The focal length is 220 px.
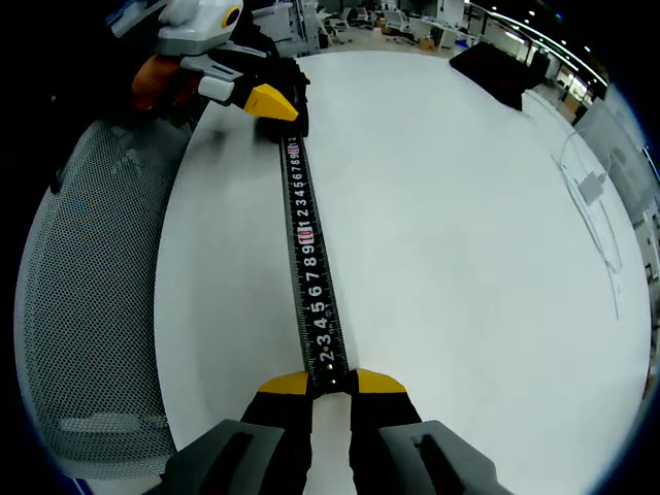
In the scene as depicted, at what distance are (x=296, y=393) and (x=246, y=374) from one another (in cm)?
7.4

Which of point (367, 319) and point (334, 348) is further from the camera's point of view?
point (367, 319)

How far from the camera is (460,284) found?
0.476ft

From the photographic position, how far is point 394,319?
0.14 m

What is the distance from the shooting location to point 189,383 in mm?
129

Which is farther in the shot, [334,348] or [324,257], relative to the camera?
[324,257]

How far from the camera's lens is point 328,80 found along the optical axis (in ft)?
0.86

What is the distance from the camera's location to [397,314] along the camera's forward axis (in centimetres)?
14.2

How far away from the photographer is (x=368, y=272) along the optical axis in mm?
153

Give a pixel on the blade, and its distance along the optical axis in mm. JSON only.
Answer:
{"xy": [307, 259], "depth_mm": 131}

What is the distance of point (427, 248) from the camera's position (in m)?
0.16

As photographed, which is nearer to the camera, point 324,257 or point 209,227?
point 324,257

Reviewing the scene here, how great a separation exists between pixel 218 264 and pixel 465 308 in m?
0.20

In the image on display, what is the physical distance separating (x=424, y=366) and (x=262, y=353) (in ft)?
0.37

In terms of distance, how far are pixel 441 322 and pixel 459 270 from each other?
4.3 centimetres

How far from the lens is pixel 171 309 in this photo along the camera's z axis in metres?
0.15

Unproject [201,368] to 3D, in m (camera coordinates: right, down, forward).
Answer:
(-0.102, 0.084, 0.134)

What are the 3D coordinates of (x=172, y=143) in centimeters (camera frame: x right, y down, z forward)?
(-24.3, -17.9, 23.0)
